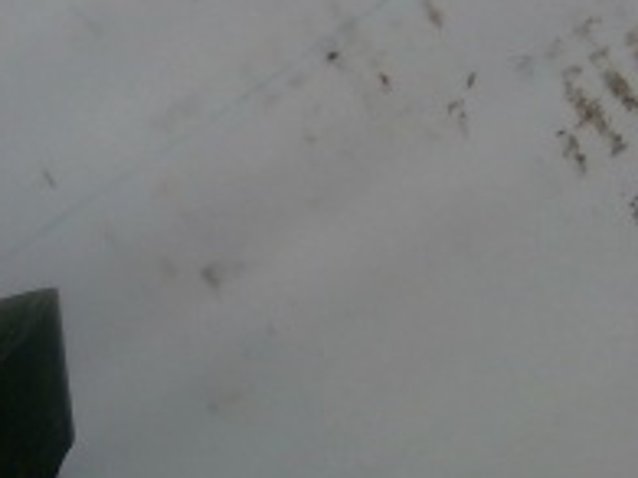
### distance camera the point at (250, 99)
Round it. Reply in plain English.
Approximately 21cm.

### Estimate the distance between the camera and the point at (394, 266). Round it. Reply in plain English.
I'd estimate 22cm.

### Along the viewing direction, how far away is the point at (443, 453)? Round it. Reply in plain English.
Its depth is about 23cm.

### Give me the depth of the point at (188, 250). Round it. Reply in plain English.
It's roughly 22cm from the lens.

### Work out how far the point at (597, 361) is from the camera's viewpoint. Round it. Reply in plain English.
It's about 23cm away.

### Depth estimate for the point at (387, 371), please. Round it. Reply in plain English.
22cm from the camera.

